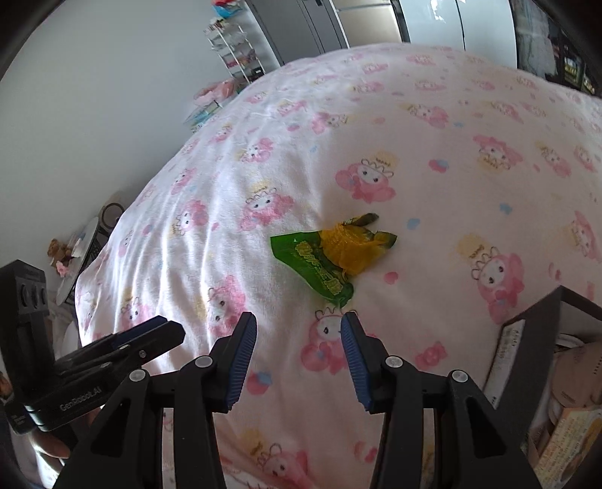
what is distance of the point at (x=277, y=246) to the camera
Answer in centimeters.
I'd estimate 26.0 centimeters.

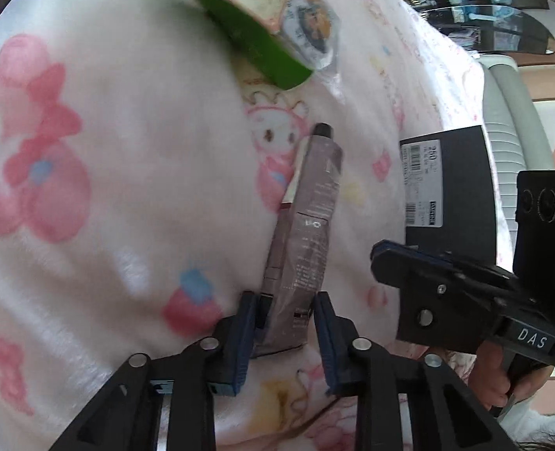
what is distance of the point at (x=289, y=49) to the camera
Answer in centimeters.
I'd estimate 9.3 centimeters.

